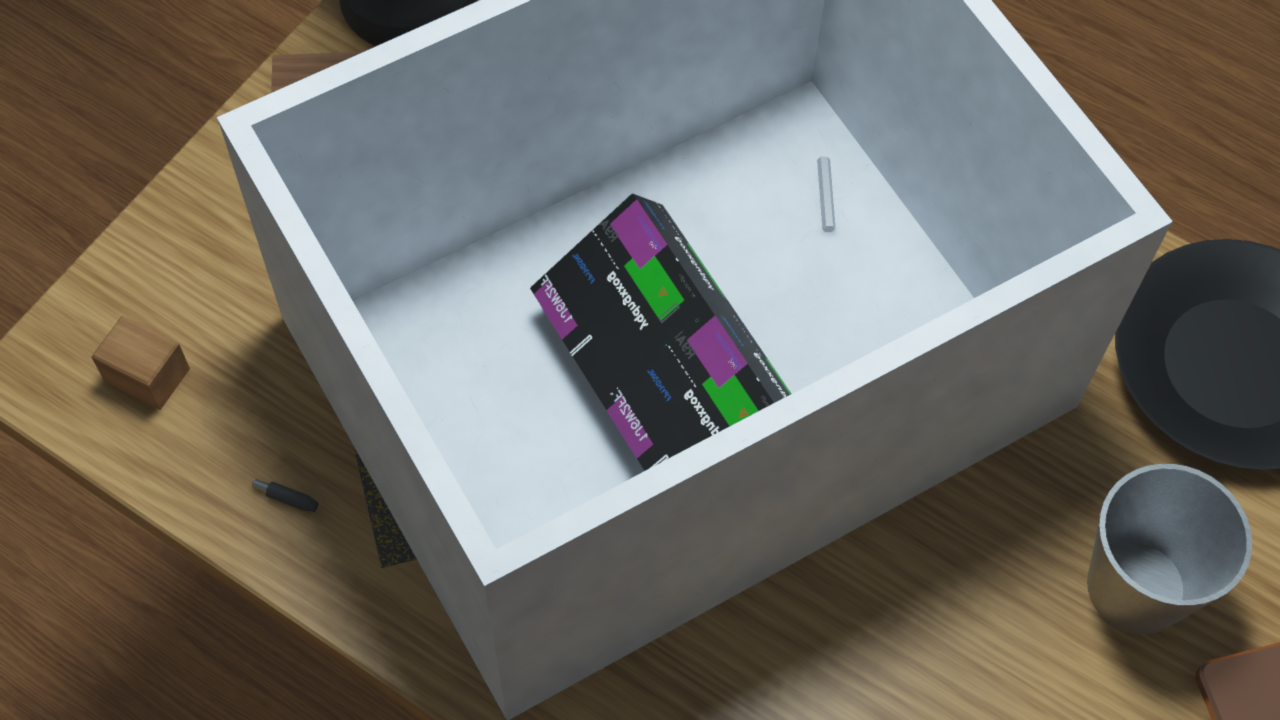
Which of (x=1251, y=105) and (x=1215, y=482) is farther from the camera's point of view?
(x=1251, y=105)

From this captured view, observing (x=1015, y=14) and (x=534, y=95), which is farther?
(x=1015, y=14)

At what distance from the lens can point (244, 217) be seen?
1215mm

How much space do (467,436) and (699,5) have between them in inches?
11.60

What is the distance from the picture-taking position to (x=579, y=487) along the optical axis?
44.41 inches

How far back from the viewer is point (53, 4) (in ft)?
7.023

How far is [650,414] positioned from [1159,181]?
1128 millimetres

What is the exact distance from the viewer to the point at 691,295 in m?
1.098

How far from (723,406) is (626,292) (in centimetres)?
9.7

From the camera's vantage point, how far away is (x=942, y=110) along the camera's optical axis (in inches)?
43.76

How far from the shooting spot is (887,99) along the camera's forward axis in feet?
3.847

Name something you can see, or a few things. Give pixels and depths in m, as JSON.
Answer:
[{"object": "box", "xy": [655, 333], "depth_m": 1.107}, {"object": "plug", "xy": [286, 495], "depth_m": 1.116}]

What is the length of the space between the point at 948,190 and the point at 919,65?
0.085 metres

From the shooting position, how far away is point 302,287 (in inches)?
38.97

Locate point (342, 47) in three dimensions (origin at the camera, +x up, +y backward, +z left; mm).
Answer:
(213, -1278, 203)

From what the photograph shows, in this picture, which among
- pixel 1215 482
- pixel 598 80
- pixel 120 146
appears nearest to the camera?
pixel 1215 482

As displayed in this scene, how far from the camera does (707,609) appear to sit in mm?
1095

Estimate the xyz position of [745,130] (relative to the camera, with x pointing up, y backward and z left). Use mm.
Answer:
(153, -1247, -70)
